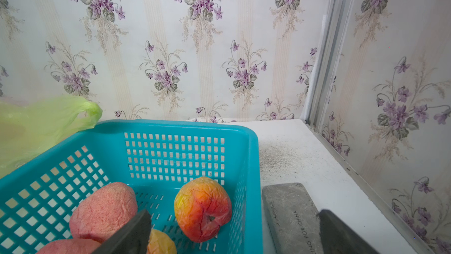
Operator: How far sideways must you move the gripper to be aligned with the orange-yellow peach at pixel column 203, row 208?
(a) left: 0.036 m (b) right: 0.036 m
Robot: (a) left: 0.036 m
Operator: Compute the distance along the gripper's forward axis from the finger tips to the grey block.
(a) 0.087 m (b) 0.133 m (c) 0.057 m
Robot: (a) 0.087 m
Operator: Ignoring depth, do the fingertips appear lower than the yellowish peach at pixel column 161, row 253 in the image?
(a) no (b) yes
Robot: (a) no
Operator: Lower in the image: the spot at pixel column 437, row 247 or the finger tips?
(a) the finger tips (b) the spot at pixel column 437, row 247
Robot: (b) the spot at pixel column 437, row 247
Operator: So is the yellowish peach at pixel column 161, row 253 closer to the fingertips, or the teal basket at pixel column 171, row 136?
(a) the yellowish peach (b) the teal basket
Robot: (a) the yellowish peach
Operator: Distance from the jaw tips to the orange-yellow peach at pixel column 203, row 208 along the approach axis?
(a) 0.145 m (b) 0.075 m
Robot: (b) 0.075 m
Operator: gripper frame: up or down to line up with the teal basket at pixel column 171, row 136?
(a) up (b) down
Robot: (b) down
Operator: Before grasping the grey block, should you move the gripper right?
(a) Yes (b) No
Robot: (a) Yes
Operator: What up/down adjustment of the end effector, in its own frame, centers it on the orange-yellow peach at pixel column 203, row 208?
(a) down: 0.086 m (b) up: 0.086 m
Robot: (a) down: 0.086 m
